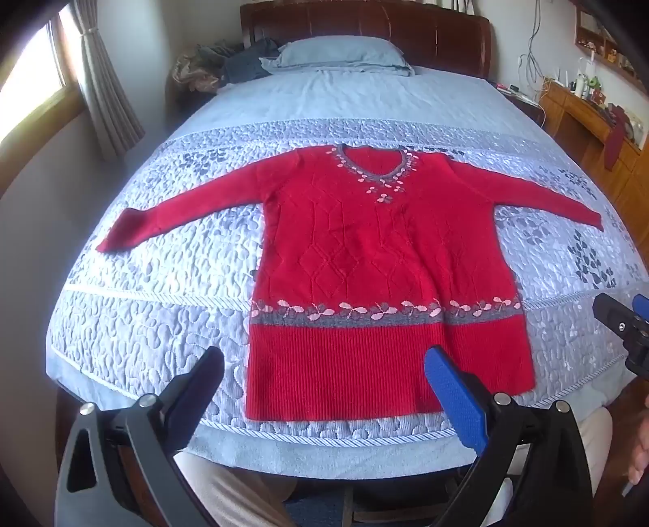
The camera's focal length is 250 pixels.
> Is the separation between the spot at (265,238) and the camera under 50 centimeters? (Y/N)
Y.
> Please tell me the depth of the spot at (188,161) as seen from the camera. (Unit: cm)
Approximately 56.2 centimeters.
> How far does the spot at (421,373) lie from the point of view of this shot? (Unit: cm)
Approximately 25.4 centimeters.
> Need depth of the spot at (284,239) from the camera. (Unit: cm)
Approximately 37.5 centimeters.
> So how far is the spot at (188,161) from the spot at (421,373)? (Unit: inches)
Approximately 28.3 inches.
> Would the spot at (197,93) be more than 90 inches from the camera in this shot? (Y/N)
N.
